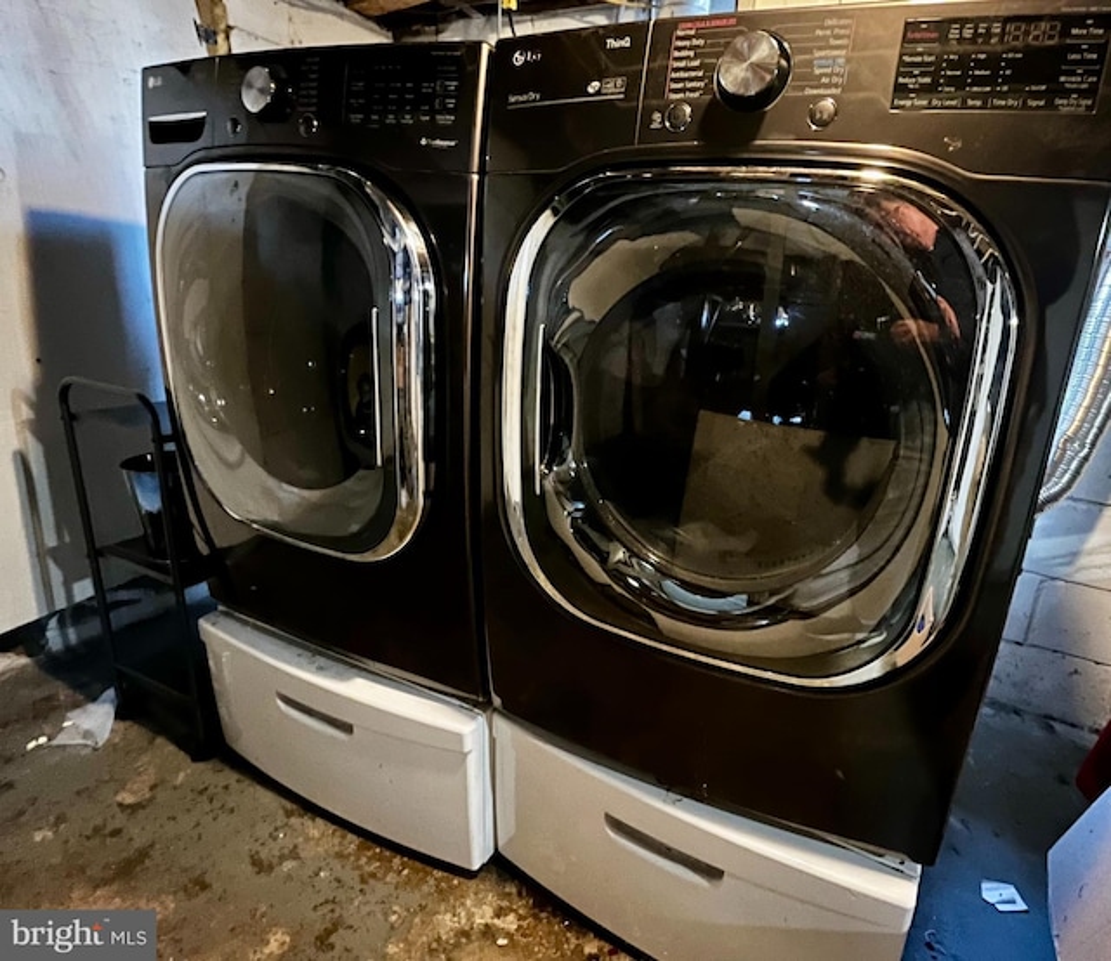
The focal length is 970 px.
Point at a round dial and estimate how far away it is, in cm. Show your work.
Pixel: (752, 71)
Edge pixels: (728, 106), (776, 37)
Span in pixels = √((776 - 728)² + (106 - 37)²) = 84 px
Physical span ≈ 8.2 cm
Depth = focal length · physical span / span in pixels = 970 · 8.2 / 84 = 94.7 cm
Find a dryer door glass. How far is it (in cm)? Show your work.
Pixel: (756, 410)
Edge pixels: (568, 198), (940, 625)
Span in pixels = √((940 - 568)² + (625 - 198)²) = 566 px
Physical span ≈ 62.4 cm
Depth = focal length · physical span / span in pixels = 970 · 62.4 / 566 = 106.9 cm
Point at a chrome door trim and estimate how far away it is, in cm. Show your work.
Pixel: (955, 476)
Edge pixels: (502, 356), (997, 444)
Span in pixels = √((997 - 502)² + (444 - 356)²) = 503 px
Physical span ≈ 49.9 cm
Depth = focal length · physical span / span in pixels = 970 · 49.9 / 503 = 96.2 cm
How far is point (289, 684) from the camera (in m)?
1.46
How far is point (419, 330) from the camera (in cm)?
116.3
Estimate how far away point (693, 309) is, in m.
1.07
